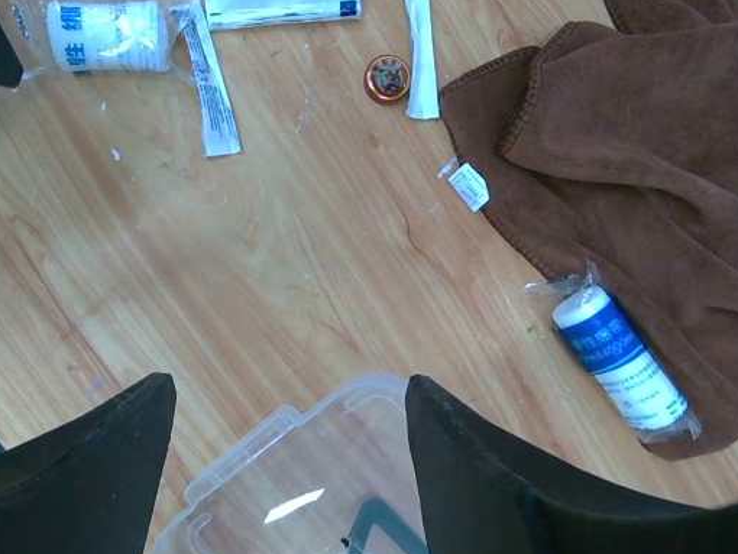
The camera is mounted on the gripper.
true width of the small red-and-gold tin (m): 0.026
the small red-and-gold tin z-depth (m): 0.308
